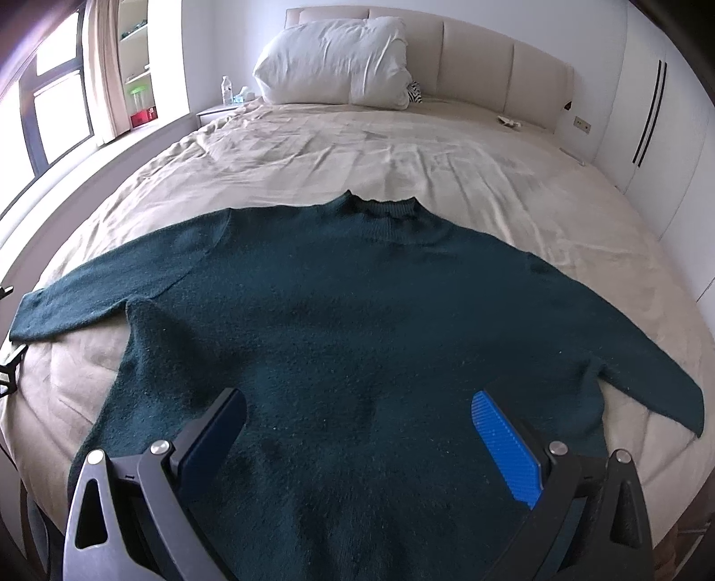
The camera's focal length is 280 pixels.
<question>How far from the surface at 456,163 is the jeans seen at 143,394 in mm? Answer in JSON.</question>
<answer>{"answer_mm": null}</answer>
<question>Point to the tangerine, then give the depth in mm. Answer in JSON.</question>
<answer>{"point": null, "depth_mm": null}</answer>
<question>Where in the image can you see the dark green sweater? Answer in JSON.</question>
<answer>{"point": [358, 322]}</answer>
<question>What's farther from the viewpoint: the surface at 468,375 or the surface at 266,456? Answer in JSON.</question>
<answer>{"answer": "surface at 468,375"}</answer>
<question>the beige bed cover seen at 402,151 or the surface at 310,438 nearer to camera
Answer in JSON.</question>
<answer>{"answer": "surface at 310,438"}</answer>
